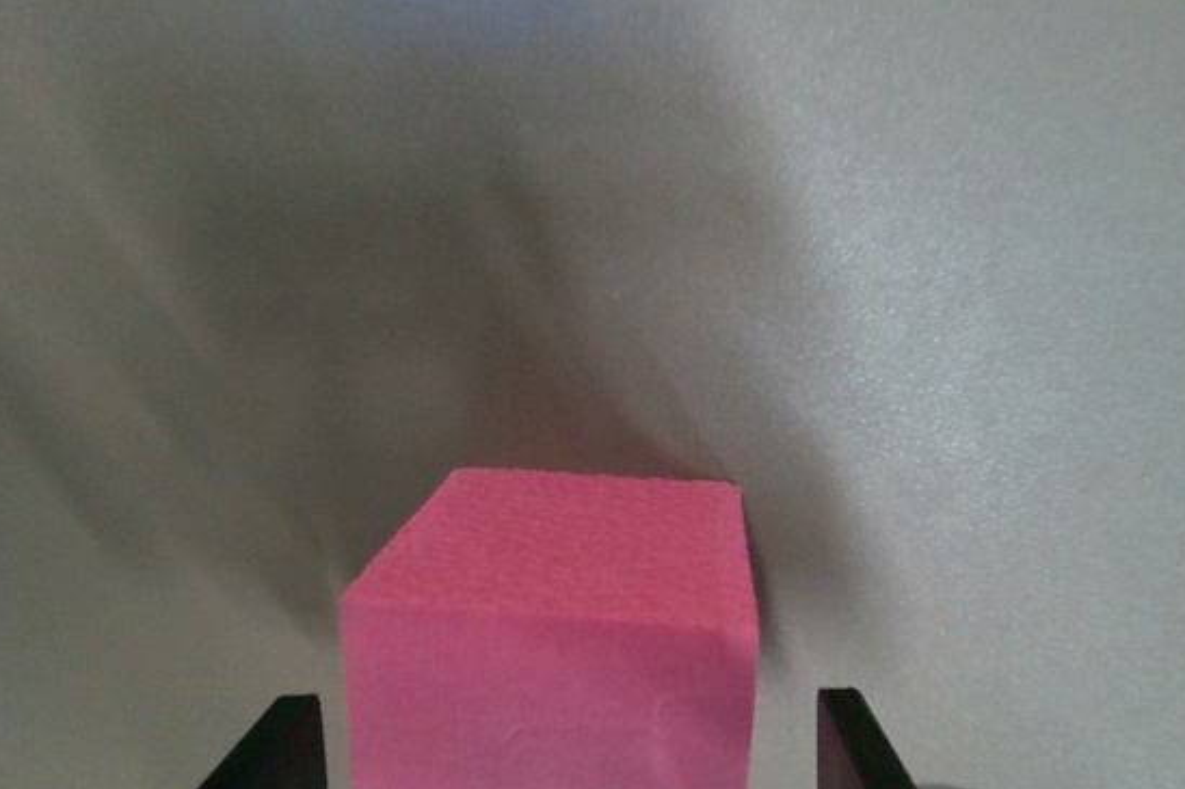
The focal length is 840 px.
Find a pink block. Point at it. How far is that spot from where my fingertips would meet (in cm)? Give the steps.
Where the fingertips would meet: pixel (572, 701), depth ≈ 16.4 cm
Pink block: pixel (552, 630), depth ≈ 10.5 cm
Ahead = object depth − fingertip depth = 10.5 − 16.4 = -5.9 cm
Right of the fingertips ≈ 0.1 cm
Down from the fingertips ≈ -3.1 cm
Straight-line distance = √(ahead² + right² + down²) = √((-5.9)² + 0.1² + (-3.1)²) = 6.7 cm
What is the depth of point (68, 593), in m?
0.184
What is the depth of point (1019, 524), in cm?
16.5
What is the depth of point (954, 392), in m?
0.160
